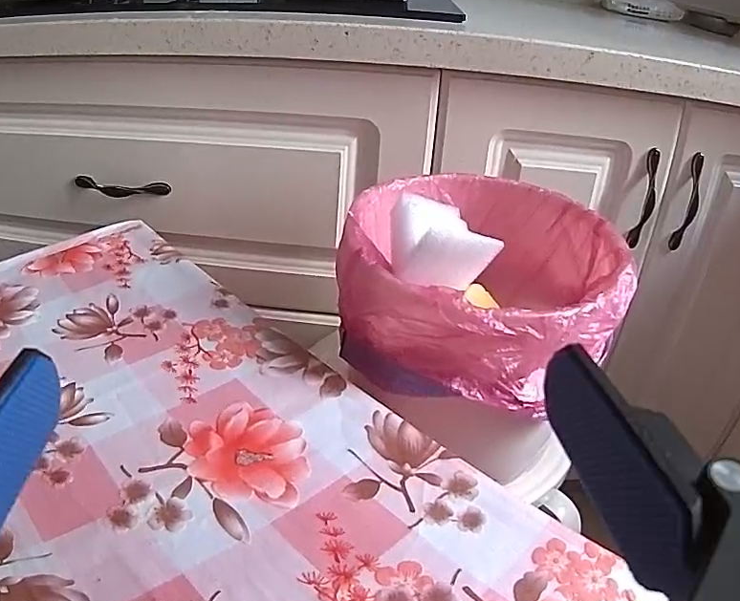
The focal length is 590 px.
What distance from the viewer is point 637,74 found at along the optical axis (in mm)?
537

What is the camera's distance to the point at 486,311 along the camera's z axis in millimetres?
370

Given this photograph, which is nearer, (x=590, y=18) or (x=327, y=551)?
(x=327, y=551)

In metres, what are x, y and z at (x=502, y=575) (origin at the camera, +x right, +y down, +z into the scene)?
(0.074, 0.153, 0.294)

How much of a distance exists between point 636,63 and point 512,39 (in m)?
0.138

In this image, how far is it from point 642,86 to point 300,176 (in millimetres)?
390

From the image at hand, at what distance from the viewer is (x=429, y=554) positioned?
0.304 m

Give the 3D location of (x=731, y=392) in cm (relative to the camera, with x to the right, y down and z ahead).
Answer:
(59.6, 17.7, 83.6)

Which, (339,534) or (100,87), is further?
(100,87)

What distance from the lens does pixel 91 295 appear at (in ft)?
1.513

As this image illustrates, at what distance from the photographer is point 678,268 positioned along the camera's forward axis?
0.706 m

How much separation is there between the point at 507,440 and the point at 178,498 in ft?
0.802

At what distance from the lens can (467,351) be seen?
38.6cm

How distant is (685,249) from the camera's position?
68.9cm

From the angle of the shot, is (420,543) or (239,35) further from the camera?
(239,35)

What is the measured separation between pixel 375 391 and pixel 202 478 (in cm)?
14.6

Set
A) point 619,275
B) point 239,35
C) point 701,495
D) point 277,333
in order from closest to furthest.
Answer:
point 701,495, point 619,275, point 277,333, point 239,35

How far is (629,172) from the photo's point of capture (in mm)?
632

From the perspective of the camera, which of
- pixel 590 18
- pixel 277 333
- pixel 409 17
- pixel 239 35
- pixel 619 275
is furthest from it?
pixel 590 18

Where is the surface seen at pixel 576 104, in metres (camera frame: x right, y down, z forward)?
(0.227, -0.201, 0.585)

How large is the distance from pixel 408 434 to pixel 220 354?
5.88 inches

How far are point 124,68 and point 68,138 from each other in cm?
12.7

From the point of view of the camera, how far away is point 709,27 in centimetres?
91.6
